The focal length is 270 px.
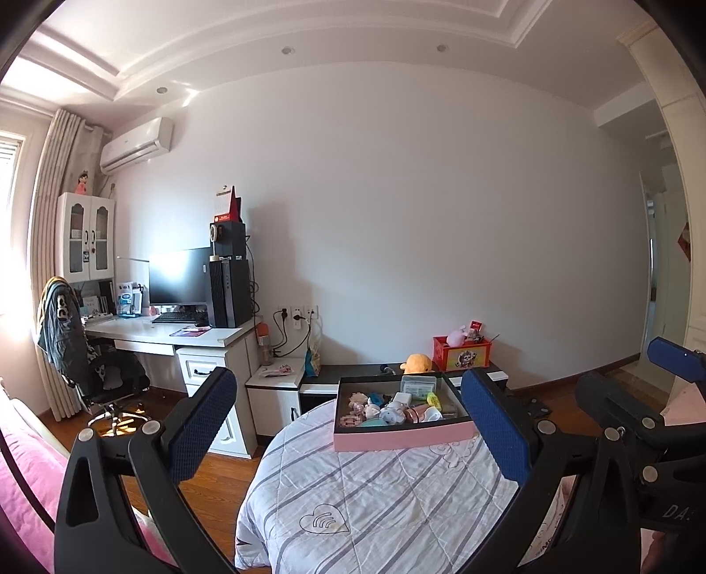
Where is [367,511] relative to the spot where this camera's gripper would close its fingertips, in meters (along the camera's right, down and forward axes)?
(0.031, 0.294, 0.173)

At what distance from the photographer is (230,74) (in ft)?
4.907

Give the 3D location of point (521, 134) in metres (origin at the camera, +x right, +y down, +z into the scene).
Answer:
(1.382, -1.231, 1.551)

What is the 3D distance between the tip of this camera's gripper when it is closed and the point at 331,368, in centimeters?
160.4

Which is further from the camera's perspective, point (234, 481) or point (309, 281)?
point (309, 281)

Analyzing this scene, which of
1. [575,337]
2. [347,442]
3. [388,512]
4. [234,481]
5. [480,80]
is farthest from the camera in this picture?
[575,337]

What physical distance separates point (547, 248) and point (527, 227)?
249mm

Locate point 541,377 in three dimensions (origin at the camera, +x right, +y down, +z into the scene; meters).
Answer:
(1.570, 0.702, 1.700)

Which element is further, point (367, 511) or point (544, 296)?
point (544, 296)

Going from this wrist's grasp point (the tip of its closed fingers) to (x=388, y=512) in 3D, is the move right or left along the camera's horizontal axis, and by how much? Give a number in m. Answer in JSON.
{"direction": "right", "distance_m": 0.062}

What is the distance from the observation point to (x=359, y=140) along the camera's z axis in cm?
161.1

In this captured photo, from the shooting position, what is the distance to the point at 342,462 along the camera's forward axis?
0.429 meters

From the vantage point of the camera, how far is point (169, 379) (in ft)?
6.046

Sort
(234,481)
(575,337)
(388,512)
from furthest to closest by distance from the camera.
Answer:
(575,337), (234,481), (388,512)

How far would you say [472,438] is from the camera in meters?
0.455

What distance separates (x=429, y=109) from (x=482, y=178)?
24.69 inches

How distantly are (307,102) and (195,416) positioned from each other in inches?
81.56

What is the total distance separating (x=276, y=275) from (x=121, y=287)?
58.33 inches

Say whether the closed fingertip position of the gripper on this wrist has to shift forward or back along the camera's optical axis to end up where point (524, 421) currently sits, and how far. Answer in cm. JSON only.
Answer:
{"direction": "back", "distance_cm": 6.3}

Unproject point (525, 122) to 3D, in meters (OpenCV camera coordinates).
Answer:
(1.462, -1.374, 1.538)

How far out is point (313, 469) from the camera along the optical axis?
40.9 centimetres

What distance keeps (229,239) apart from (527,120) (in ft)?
7.915

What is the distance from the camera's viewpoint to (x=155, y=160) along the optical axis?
5.441 feet

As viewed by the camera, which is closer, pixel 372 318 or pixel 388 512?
pixel 388 512

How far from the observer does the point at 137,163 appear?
1661mm

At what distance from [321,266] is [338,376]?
67.9 cm

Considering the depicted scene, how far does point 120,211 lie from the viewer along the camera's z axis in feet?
5.600
